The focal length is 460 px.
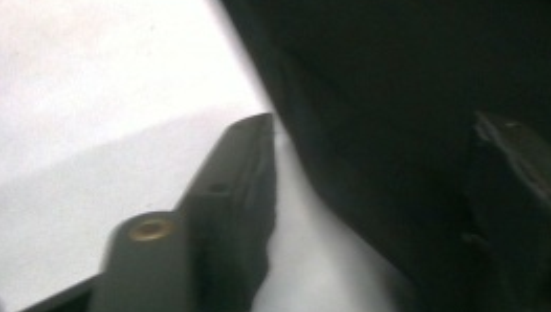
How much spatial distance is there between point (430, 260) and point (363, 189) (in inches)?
0.82

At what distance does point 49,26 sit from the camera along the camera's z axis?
0.12m

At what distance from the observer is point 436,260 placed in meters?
0.10

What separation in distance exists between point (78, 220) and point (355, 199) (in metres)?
0.06

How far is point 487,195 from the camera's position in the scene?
0.273ft

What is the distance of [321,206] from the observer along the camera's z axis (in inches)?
3.95

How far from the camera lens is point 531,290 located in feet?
0.23

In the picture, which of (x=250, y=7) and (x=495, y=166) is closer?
(x=495, y=166)

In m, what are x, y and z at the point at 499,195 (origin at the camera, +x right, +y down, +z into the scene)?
(0.040, 0.007, 0.078)

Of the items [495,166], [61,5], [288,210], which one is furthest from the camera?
[61,5]

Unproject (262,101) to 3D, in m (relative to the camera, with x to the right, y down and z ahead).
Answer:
(-0.003, -0.013, 0.108)

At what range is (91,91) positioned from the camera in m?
0.12

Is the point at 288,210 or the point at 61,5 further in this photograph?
the point at 61,5

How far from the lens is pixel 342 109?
0.10 meters

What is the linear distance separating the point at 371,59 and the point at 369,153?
2.6 centimetres

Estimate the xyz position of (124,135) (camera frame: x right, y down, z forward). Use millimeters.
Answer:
(-36, -5, 116)

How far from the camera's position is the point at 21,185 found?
11.0 centimetres

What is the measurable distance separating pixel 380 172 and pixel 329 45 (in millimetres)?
35

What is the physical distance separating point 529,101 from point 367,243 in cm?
6.7

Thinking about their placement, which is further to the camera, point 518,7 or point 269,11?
point 518,7

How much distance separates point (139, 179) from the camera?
11.4 centimetres

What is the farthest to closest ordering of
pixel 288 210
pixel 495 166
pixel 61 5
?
1. pixel 61 5
2. pixel 288 210
3. pixel 495 166

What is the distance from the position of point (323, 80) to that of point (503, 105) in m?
0.05
